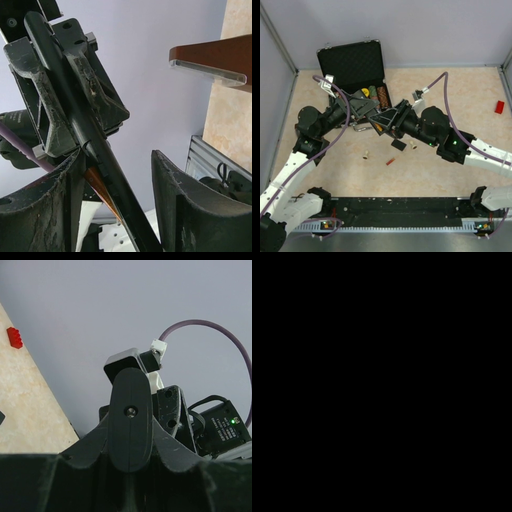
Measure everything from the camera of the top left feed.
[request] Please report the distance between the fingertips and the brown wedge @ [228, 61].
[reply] ~36.2 cm
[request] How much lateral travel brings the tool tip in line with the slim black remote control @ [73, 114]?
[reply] left: 2.3 cm
